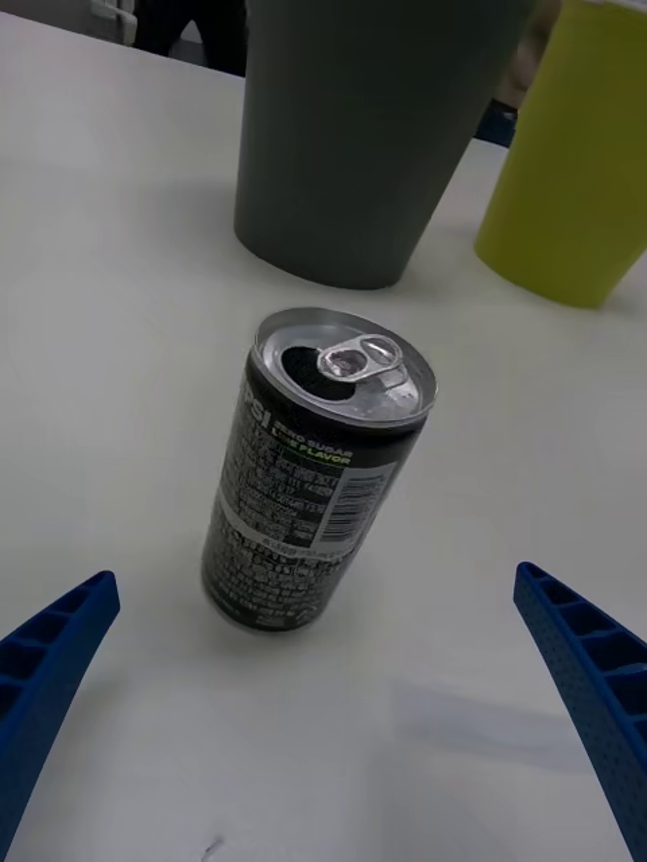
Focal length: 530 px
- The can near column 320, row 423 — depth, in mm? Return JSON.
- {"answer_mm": 131}
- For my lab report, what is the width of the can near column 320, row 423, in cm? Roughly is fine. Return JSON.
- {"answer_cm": 5}
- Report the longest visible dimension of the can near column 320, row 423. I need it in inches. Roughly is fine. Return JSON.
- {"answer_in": 5}
